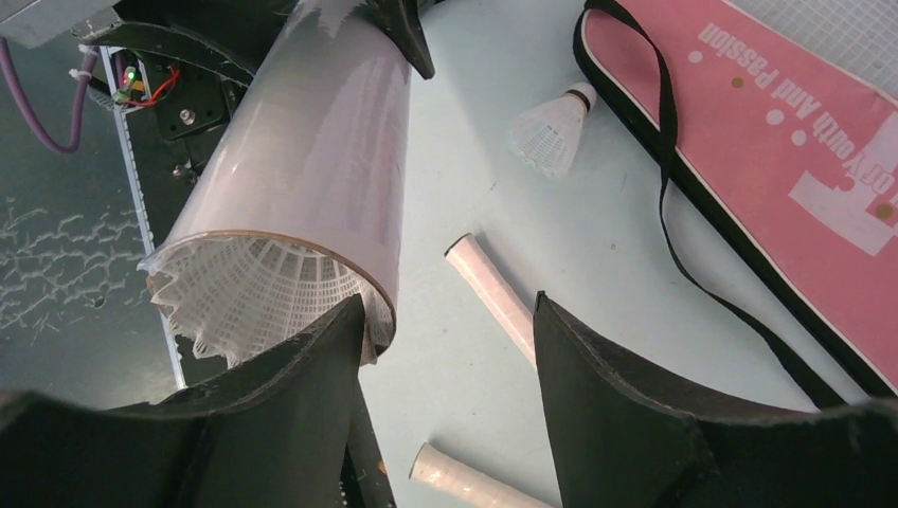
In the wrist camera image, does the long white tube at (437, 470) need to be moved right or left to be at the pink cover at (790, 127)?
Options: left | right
right
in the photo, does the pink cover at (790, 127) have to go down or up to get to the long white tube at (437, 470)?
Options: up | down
down
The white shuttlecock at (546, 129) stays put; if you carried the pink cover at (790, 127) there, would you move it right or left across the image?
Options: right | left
left
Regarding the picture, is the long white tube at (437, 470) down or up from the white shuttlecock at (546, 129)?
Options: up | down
down
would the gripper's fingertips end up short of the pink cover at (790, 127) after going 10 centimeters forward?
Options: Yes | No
Yes
